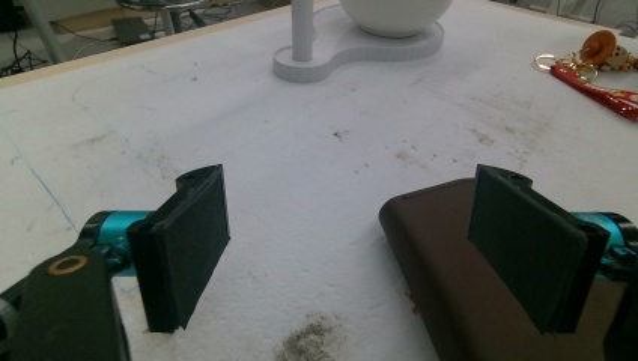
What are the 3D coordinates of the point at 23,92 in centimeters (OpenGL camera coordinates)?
(-25.6, 7.6, -28.1)

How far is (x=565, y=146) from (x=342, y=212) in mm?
199

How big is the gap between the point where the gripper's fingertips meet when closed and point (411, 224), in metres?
0.057

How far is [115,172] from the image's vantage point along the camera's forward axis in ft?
0.694

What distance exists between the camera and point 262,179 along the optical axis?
21.3cm

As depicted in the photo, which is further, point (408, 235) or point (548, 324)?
point (408, 235)

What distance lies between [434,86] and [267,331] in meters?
0.279

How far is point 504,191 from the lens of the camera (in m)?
0.088

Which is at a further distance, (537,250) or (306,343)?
(306,343)

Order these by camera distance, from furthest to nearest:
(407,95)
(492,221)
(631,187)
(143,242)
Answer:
(407,95) > (631,187) > (492,221) > (143,242)

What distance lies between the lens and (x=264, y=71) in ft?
1.086

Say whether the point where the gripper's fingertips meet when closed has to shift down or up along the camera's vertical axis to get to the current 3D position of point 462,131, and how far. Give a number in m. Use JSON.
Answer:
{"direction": "up", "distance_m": 0.048}

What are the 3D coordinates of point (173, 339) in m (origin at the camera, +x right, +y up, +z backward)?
(-0.062, -0.067, -0.138)

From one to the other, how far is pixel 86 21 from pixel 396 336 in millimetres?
2525

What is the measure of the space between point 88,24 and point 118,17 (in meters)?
0.175

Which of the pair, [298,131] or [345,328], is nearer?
[345,328]

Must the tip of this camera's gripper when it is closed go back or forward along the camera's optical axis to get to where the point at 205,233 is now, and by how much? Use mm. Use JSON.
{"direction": "back", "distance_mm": 26}

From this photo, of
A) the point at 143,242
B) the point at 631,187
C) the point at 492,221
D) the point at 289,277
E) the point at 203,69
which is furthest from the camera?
the point at 203,69

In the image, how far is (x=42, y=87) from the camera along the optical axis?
0.288 metres

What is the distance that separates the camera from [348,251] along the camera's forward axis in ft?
0.573

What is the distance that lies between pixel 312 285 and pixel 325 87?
0.674ft

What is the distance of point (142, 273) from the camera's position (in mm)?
69

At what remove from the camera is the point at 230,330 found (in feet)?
0.464

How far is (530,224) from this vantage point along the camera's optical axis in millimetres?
78

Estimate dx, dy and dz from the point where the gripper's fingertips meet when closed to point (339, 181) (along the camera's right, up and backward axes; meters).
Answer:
(0.004, 0.007, -0.102)

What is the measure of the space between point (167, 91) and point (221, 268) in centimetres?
20.0

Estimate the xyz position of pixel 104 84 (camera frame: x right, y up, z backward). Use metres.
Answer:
(-0.197, 0.088, -0.297)
